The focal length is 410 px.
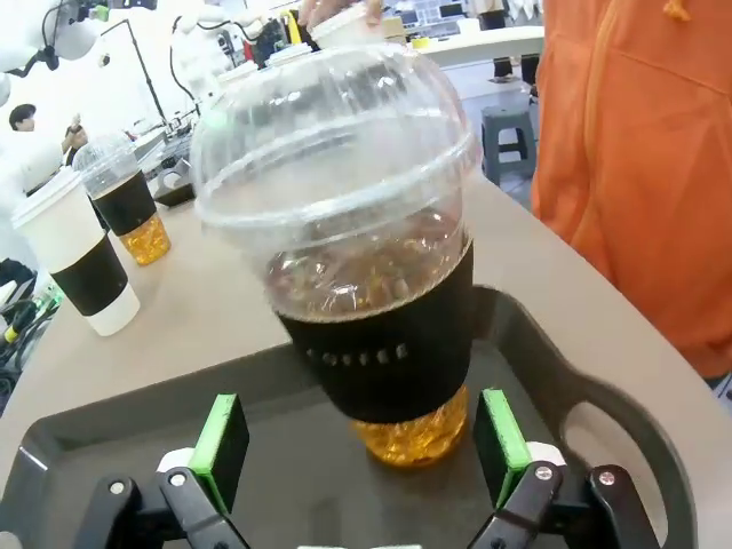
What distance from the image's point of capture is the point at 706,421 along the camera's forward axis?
15.3 cm

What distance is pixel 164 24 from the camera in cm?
210.1

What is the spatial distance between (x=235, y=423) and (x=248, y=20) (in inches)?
107.11

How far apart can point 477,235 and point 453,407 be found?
0.199 metres

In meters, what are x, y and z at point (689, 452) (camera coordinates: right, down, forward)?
(0.157, 0.081, 0.145)

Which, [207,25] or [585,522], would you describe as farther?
[207,25]

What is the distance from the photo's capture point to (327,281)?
115mm

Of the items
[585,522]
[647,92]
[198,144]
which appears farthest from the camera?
[647,92]

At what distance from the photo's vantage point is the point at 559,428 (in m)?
0.179

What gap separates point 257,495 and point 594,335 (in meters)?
0.214

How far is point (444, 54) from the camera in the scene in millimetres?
1675

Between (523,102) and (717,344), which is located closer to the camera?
(717,344)

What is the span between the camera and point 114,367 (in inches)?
12.99

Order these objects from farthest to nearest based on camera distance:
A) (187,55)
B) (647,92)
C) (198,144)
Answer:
(187,55) → (647,92) → (198,144)

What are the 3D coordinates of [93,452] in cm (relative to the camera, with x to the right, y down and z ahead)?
(-20.4, 12.5, 24.4)

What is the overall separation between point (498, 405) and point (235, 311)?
0.277 metres

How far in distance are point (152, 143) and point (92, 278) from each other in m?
2.277

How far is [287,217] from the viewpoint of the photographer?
0.098 meters

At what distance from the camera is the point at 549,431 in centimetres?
18.3

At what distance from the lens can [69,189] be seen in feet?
0.995

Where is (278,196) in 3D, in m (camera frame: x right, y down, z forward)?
(-0.022, -0.022, 0.099)

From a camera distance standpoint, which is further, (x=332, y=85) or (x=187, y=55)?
(x=187, y=55)

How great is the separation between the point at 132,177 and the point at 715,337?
2.132 feet
